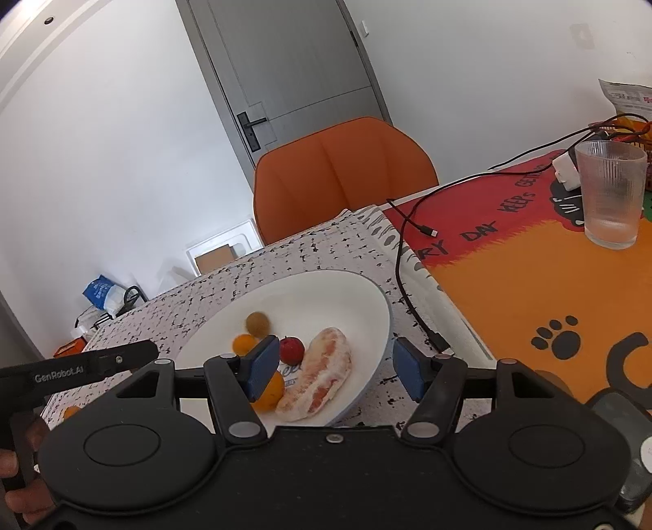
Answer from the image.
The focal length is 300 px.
How far away does the point at (148, 193) sit from the point where this was shot? Measure in m. Round it. Format: JSON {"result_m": 1.6}
How far into the scene is the point at (469, 66), counting from the camera? Measure in m. Round it. Format: JSON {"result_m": 0.7}
how far away is the point at (117, 144) from the point at (110, 225)
Measure in m. Round it. Format: JSON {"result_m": 0.5}
Need the farther of the point at (531, 243) and the point at (87, 218) from the camera. Format: JSON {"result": "point at (87, 218)"}
The point at (577, 281) — depth? Measure in m. Round it. Format: JSON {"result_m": 0.2}
